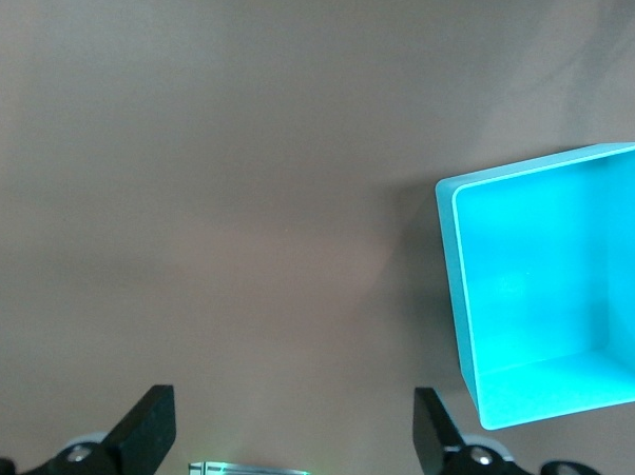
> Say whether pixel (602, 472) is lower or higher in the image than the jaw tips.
Lower.
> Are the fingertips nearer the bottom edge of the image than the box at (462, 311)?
Yes.
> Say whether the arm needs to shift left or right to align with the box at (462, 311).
Right.
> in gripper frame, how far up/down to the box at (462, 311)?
5.4 centimeters down.
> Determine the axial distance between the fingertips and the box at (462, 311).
32.3 centimeters.
